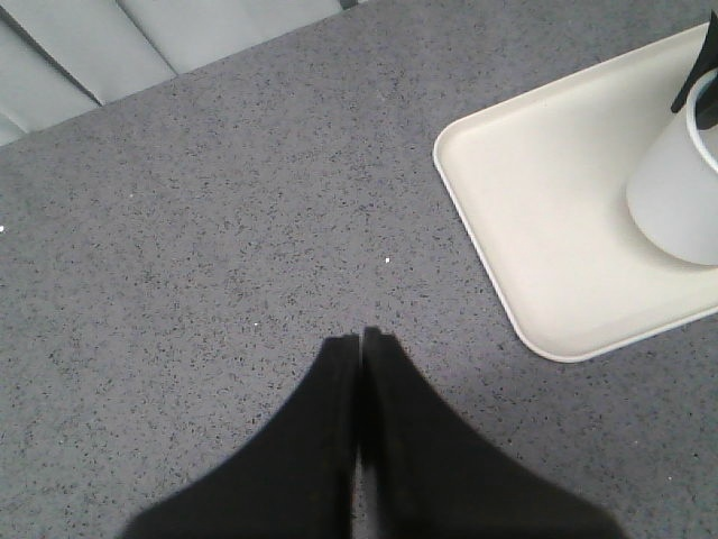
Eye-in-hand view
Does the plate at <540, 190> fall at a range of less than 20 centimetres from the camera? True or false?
False.
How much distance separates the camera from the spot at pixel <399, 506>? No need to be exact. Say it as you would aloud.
Six centimetres.
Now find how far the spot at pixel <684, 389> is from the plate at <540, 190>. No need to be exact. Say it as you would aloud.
Seventeen centimetres.
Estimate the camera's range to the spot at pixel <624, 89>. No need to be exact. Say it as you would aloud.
Forty-five centimetres.
